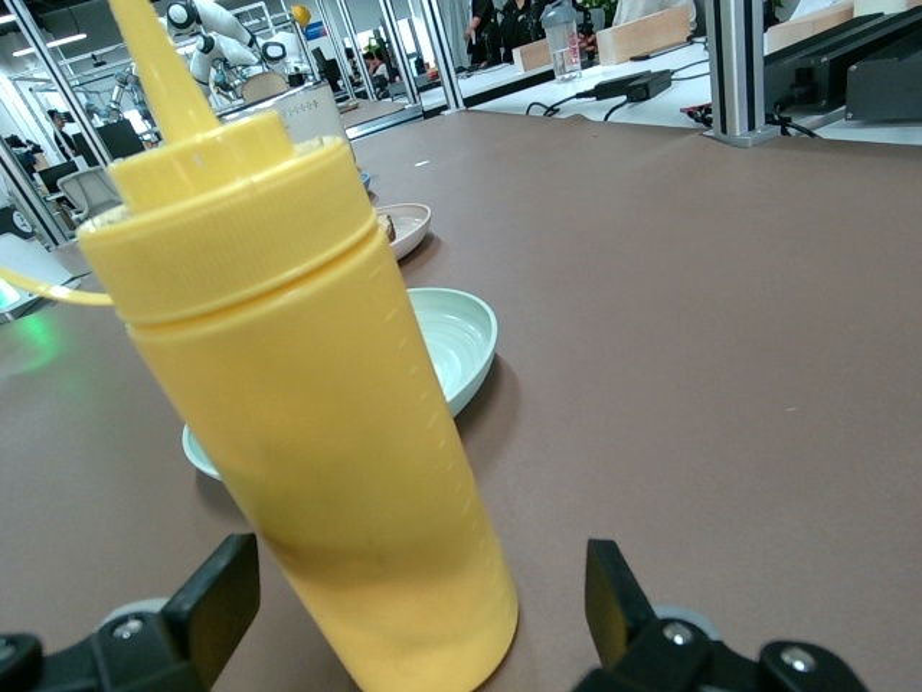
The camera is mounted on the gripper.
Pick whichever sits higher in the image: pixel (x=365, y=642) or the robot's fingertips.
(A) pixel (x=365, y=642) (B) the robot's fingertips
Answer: (B)
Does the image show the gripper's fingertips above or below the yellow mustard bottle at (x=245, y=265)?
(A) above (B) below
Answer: (B)
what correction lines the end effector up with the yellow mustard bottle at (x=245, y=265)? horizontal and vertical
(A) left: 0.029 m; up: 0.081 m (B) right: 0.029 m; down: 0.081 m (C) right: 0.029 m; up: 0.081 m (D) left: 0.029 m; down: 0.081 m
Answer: (A)
